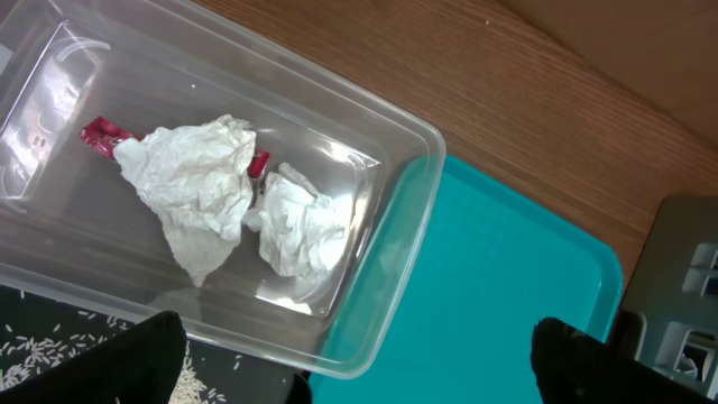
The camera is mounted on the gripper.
**Measured only along the gripper's pointing direction, how far away from the fingertips is the teal tray near (x=512, y=268) (inches)?**
10.1

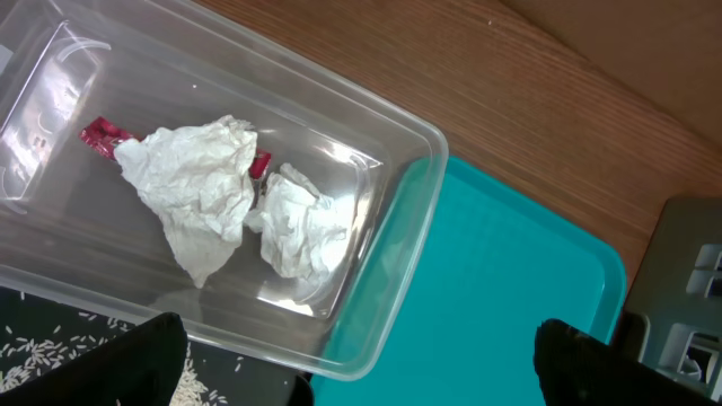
**Measured only along the gripper's pointing direction, how far away from the fingertips is the teal tray near (x=514, y=270) (inches)?**
10.1

